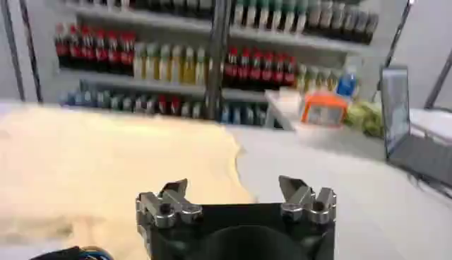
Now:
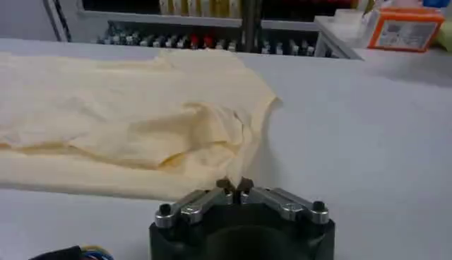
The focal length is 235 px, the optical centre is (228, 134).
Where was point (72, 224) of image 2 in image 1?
[82, 206]
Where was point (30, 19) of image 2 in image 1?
out of view
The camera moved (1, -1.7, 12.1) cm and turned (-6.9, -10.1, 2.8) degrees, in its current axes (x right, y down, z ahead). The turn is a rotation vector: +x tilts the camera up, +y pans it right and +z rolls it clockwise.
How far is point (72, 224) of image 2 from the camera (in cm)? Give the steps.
Same point in image 1: (82, 206)
Lens distortion: small
With the camera's turn undone = (82, 206) rotated by (6.9, 10.1, -2.8) degrees = (140, 177)
Disparity in x = 140 - 72 = 68 px
Pixels from centre = 140 - 228 = -88 px
Depth = (focal length * move right - pixels from centre * move ahead) / disparity = (235 * 1 - (-88) * 12.1) / 68 = (235 - (-1064.8)) / 68 = 1299.8 / 68 = 19.1 cm
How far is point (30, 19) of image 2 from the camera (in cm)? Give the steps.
Same point in image 1: out of view, so can't triangulate
Estimated depth: about 190.6 cm
